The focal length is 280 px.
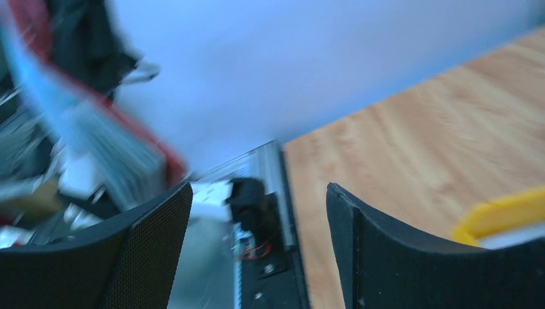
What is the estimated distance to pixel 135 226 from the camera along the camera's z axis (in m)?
0.088

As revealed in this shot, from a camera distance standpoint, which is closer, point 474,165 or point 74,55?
point 74,55

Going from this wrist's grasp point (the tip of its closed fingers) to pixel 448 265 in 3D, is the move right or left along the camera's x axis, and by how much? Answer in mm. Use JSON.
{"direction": "right", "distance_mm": 37}

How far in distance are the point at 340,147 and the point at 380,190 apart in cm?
16.9

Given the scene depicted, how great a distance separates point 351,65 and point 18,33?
670 millimetres

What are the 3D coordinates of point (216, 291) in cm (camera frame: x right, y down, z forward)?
(-10.8, 28.2, 55.8)

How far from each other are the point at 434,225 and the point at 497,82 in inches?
14.68

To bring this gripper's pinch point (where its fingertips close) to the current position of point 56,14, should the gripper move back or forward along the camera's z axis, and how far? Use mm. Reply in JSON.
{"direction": "forward", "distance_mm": 69}

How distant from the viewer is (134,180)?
0.177 metres

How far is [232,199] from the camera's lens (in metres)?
0.501

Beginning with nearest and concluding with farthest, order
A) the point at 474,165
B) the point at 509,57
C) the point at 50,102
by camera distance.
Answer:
the point at 50,102 < the point at 474,165 < the point at 509,57

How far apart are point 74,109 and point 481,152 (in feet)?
1.963

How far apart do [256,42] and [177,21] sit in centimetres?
18.0

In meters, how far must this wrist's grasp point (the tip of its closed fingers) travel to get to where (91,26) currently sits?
0.219

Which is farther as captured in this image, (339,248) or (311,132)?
(311,132)

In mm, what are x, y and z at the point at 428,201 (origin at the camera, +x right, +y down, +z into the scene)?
(277, 84, 478)

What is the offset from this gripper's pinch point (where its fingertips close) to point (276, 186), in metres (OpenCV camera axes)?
(0.021, 0.064, 0.541)

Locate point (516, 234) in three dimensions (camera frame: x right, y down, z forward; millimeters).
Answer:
(331, 110, 368)

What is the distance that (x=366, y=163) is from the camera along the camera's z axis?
23.73 inches

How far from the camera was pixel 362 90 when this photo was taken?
0.740 meters

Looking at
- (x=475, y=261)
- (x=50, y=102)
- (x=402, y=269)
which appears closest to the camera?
(x=475, y=261)

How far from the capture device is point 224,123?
0.781 meters

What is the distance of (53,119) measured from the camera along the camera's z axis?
0.150 metres

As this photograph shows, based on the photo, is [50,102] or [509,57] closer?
[50,102]

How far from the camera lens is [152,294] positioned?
10.0cm

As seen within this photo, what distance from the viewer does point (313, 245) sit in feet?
1.727

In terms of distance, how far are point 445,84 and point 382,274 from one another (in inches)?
28.59
